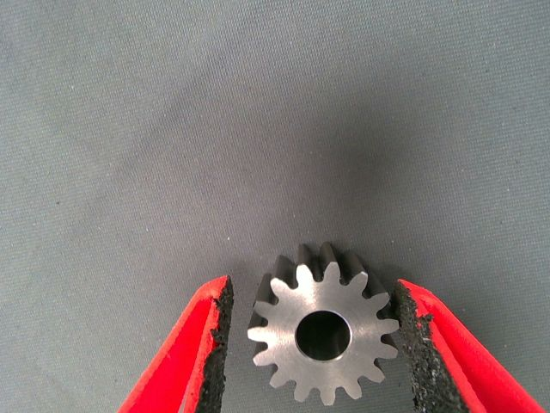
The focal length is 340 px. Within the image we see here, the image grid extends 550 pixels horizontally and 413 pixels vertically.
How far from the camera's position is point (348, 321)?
0.088 metres

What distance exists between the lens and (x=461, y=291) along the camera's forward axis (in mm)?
111

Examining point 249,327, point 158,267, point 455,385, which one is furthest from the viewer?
point 158,267

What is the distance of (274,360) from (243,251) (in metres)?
0.036

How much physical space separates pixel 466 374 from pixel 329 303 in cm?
3.4

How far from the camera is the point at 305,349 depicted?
0.092 meters

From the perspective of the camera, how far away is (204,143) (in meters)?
0.108

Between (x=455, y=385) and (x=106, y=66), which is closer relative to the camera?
(x=455, y=385)

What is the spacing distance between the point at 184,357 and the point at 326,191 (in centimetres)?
6.5

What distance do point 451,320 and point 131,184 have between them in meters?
0.101

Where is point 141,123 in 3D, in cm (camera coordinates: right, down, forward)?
(-4.5, -2.8, 10.8)

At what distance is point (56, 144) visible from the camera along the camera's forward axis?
10.9cm

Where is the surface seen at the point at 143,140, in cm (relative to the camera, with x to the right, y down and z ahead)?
(-4.4, -2.3, 10.8)

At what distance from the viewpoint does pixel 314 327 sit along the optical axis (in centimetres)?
9.8

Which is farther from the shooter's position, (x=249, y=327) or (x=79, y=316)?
(x=79, y=316)

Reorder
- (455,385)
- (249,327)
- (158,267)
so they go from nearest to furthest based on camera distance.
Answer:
(455,385)
(249,327)
(158,267)

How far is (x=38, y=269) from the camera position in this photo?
0.116m

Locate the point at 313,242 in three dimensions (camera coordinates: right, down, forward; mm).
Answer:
(11, 11, 111)

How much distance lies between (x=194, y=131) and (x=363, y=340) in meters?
0.080

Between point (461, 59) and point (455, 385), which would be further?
point (461, 59)

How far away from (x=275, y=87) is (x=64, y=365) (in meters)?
0.123

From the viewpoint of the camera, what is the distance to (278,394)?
0.388 feet

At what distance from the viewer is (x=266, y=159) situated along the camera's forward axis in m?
0.108
